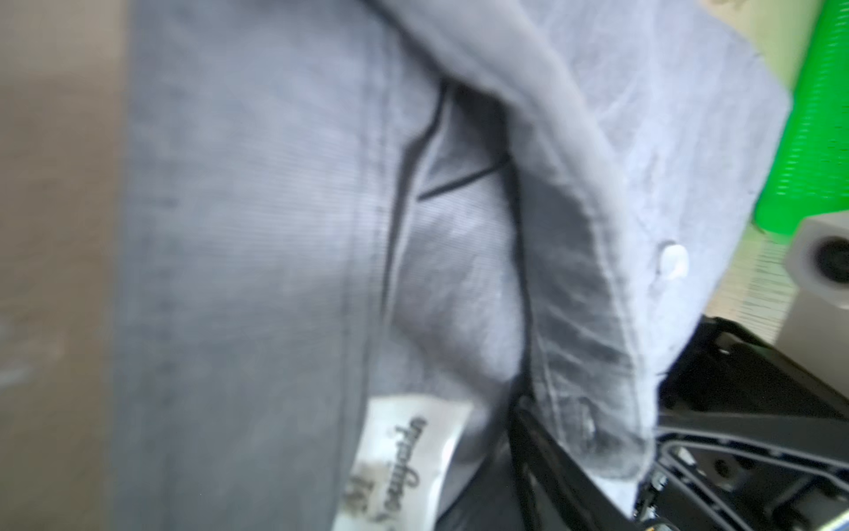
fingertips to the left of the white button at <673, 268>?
yes
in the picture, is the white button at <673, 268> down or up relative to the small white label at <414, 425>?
up
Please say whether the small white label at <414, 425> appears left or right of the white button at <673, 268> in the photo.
left
